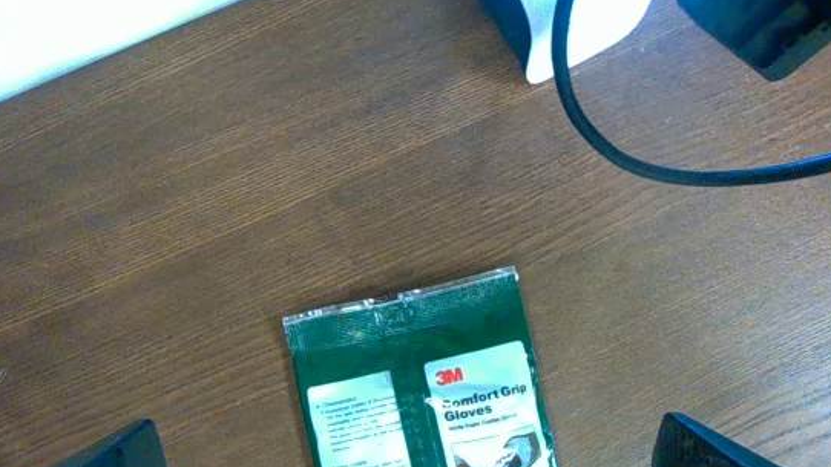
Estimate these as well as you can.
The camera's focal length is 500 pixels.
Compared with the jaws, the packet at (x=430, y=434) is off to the right.
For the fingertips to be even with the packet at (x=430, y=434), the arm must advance 5.6 inches.
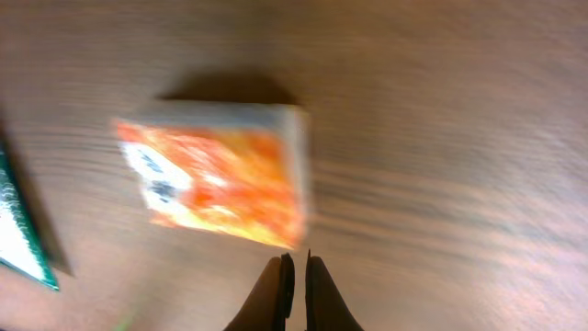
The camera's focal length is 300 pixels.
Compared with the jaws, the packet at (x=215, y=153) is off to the left.
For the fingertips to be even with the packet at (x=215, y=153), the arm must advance 1.0 inches.
